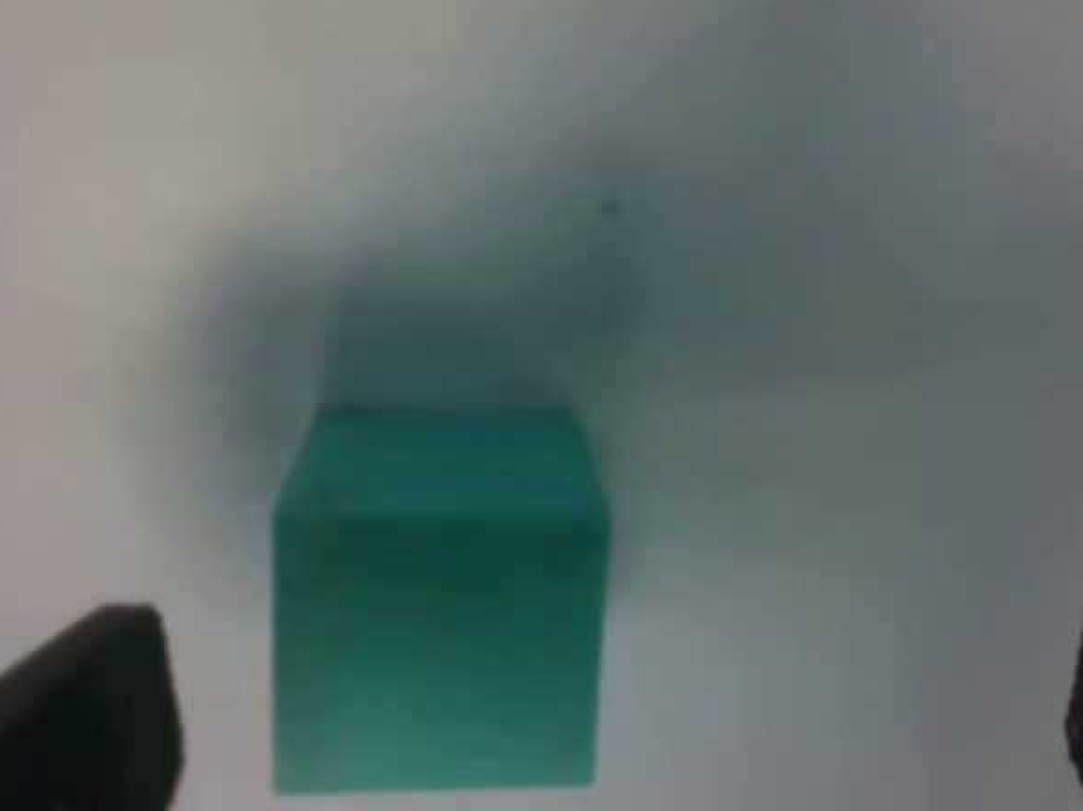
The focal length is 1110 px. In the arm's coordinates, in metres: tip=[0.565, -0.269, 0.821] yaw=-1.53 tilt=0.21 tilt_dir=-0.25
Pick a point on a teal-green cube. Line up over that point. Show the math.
Teal-green cube: pixel (440, 533)
Spot straight below the gripper: (583, 588)
Error right in the image ~ -0.018 m
Error up in the image ~ 0.007 m
Image right, in the arm's axes = (cos(yaw), sin(yaw)) = (cos(-1.53), sin(-1.53)) = (0.041, -0.999)
Image up, in the arm's axes = (-sin(yaw), cos(yaw)) = (0.999, 0.041)
Move = error right * image right + error up * image up = -0.018 * (0.041, -0.999) + 0.007 * (0.999, 0.041) = (0.006, 0.018) m
Goal = tip + move = (0.565, -0.269) + (0.006, 0.018) = (0.571, -0.251) m
Distance to move = sqrt(0.006**2 + 0.018**2) = 0.019 m
Lined up already (within 0.02 m)? 0.019 < 0.02, so yes
